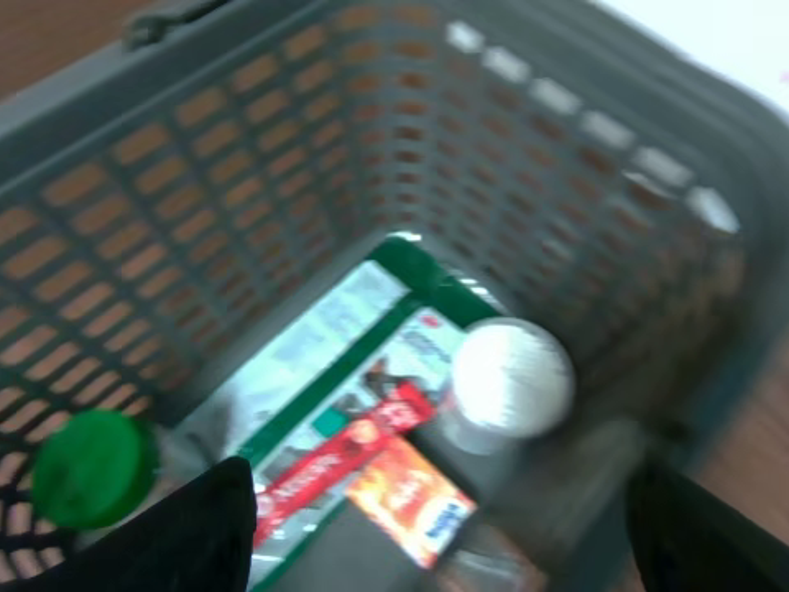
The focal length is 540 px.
What distance lies between the orange packet near [401, 492] and the tips of the gripper? 11.1 inches
Determine the left-right offset of the grey basket near [150, 204] from the fingertips. left 6.3 inches
What's the distance from my viewpoint to the grey basket near [150, 204]? 11.5 inches
